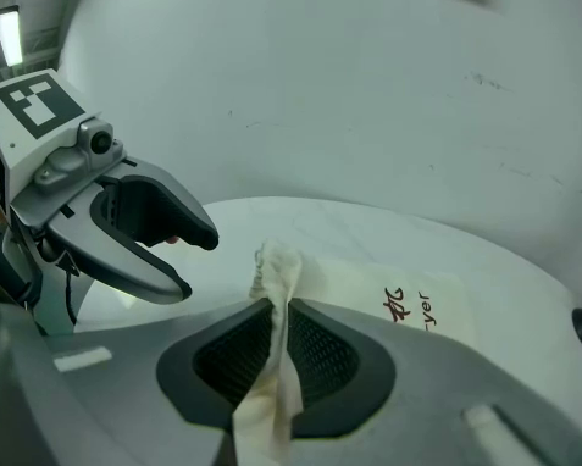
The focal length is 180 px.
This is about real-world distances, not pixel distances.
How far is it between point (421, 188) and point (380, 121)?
0.17 m

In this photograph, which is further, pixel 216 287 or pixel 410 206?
pixel 410 206

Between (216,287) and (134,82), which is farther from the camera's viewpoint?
(134,82)

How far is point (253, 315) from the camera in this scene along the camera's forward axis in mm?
90

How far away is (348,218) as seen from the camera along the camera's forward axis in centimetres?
39.7

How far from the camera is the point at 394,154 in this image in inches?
13.10

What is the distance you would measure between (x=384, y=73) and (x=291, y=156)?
278 millimetres

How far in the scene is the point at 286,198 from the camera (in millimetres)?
470

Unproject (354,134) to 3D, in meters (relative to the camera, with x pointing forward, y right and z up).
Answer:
(0.344, 0.136, 0.204)

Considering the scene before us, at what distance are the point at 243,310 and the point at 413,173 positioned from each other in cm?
40.9

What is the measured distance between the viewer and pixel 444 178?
1.022 feet

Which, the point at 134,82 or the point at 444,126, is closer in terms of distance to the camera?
the point at 444,126

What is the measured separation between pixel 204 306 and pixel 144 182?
0.659 ft

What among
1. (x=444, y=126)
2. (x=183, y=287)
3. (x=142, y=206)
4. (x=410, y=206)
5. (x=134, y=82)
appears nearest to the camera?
(x=183, y=287)

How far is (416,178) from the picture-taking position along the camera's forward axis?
0.34 m

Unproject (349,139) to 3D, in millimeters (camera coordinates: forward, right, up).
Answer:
(355, 128, 198)

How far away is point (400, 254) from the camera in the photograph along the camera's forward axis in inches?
12.25

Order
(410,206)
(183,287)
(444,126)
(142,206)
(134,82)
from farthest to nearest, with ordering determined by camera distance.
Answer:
1. (134,82)
2. (410,206)
3. (444,126)
4. (142,206)
5. (183,287)

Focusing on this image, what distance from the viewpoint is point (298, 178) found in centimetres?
46.7

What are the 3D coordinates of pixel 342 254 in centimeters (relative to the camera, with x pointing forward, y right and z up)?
(32.3, 9.1, -3.9)

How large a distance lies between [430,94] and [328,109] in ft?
0.66

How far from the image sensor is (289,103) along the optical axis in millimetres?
354

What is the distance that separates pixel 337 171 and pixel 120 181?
40.4 centimetres
